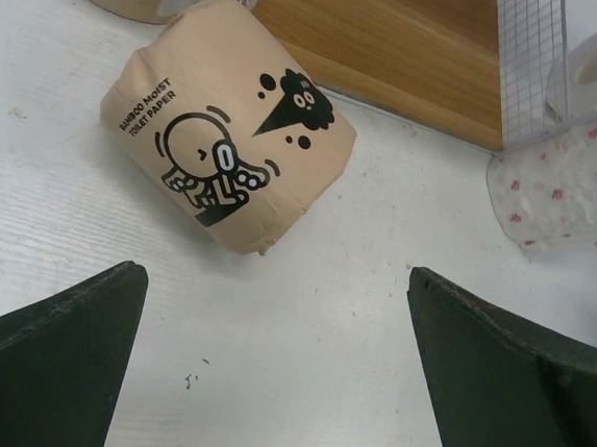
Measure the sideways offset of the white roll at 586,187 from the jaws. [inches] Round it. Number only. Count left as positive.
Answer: -10
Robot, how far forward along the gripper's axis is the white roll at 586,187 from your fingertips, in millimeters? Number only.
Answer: 177
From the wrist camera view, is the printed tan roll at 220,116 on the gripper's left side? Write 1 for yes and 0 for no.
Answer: 1
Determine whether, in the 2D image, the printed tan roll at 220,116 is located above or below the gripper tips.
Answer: above
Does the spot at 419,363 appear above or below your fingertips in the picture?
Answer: below
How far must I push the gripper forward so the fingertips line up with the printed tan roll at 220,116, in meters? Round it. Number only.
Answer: 0.10
